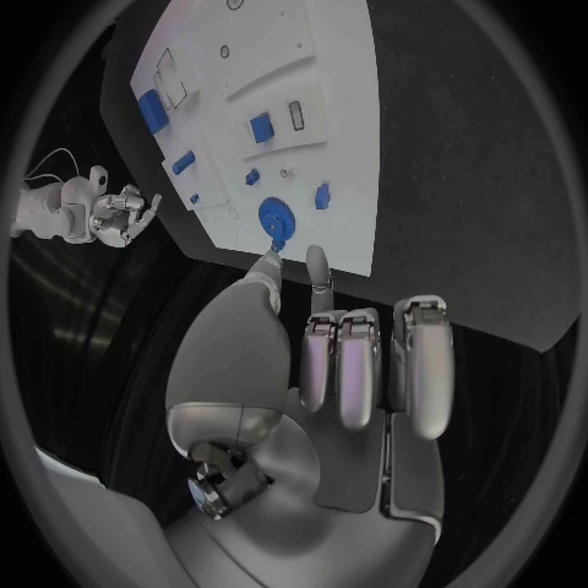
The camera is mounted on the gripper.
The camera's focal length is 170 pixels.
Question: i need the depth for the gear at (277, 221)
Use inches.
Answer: 8.7 in

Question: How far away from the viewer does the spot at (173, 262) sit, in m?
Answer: 0.933 m

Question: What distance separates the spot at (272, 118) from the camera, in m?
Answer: 0.132 m

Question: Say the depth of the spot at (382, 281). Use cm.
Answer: 24.2 cm

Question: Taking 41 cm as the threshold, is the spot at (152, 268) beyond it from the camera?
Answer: Yes

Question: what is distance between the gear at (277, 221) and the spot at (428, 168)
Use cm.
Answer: 18.9 cm

